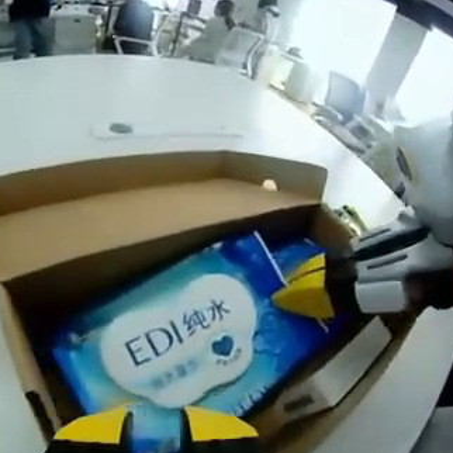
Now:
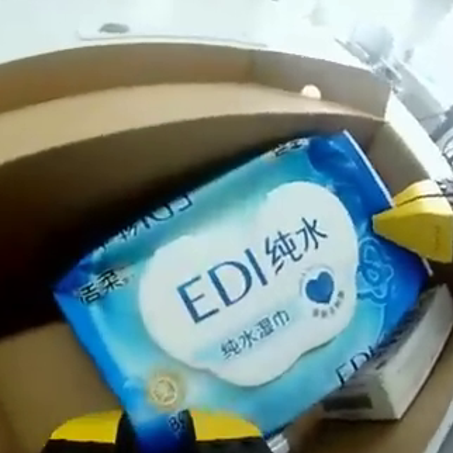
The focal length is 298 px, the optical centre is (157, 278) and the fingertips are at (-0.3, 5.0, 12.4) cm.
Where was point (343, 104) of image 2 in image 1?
[290, 194]
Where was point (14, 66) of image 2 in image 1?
[52, 171]
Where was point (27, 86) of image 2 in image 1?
[63, 187]
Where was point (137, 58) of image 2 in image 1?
[135, 167]
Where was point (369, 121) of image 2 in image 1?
[305, 207]
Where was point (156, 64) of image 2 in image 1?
[150, 170]
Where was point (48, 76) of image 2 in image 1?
[74, 181]
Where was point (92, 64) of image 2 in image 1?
[104, 172]
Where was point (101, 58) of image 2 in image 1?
[111, 168]
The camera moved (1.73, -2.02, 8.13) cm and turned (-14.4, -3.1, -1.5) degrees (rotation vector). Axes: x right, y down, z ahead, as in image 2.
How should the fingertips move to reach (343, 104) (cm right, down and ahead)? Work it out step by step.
In image 1: (290, 194)
Lens distortion: too large to triangulate
Depth ≈ 16.9 cm
Right of the camera ≈ 14.6 cm
Down from the camera ≈ -13.7 cm
From the fingertips = (right, down, depth) − fingertips = (14.6, -13.7, 16.9) − (-0.3, 5.0, 12.4) = (14.9, -18.7, 4.5) cm
If I closed now, would that point be between the fingertips? no
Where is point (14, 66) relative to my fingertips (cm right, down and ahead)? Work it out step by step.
In image 1: (52, 171)
Lens distortion: too large to triangulate
Depth ≈ 15.5 cm
Right of the camera ≈ -10.3 cm
Down from the camera ≈ -15.3 cm
From the fingertips = (right, down, depth) − fingertips = (-10.3, -15.3, 15.5) − (-0.3, 5.0, 12.4) = (-10.0, -20.3, 3.1) cm
If I closed now, would that point be between the fingertips? no
